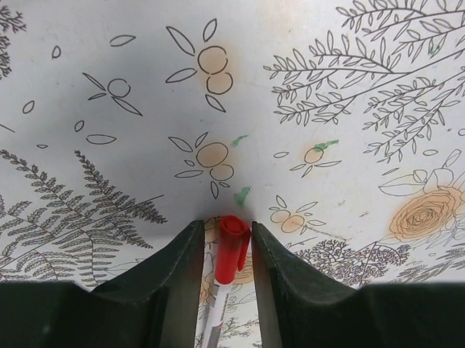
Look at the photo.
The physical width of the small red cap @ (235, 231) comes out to 14 mm.
